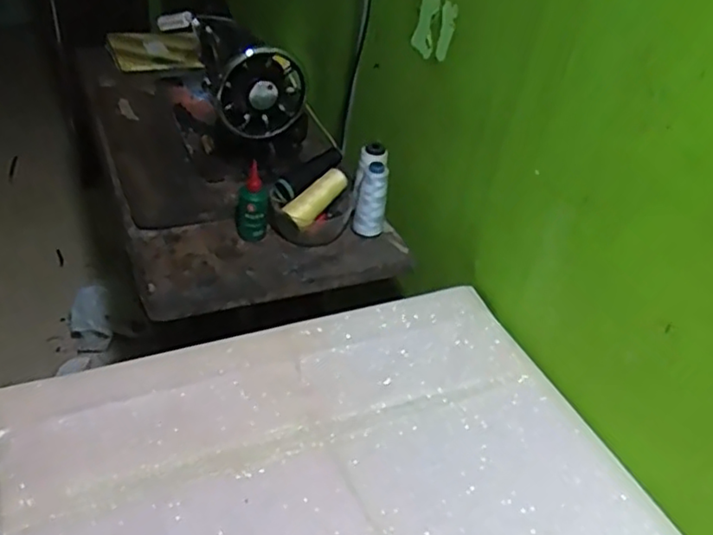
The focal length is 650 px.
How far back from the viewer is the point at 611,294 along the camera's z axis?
691 millimetres

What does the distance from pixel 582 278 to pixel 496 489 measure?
24.6 cm

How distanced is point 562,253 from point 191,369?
1.439 feet

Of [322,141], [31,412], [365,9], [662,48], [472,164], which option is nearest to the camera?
[662,48]

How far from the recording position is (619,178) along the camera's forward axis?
643 mm

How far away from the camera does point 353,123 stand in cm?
108.5

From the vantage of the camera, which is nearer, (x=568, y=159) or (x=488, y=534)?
(x=488, y=534)

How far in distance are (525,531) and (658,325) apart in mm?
234

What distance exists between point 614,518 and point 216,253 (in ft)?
1.866

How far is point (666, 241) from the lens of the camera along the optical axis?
0.610 m

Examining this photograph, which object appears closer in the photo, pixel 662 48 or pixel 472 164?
pixel 662 48

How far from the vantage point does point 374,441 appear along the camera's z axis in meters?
0.694

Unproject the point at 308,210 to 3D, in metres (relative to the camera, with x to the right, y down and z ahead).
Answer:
(-0.067, -0.079, 0.907)

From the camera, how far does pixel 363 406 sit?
2.365 feet

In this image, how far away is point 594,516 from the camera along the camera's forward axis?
2.153 ft

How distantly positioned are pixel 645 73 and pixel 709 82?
6.8 centimetres

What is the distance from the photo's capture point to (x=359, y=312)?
0.818 metres

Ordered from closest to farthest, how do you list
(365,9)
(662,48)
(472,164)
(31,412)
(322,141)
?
(662,48), (31,412), (472,164), (365,9), (322,141)

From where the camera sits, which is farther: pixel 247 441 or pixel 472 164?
pixel 472 164

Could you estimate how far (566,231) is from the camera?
73.6cm

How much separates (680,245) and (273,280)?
48.6 cm

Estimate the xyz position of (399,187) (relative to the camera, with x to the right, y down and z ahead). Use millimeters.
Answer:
(65, -123, 1007)

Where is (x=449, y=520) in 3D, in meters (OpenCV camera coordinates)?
(0.089, 0.243, 0.631)
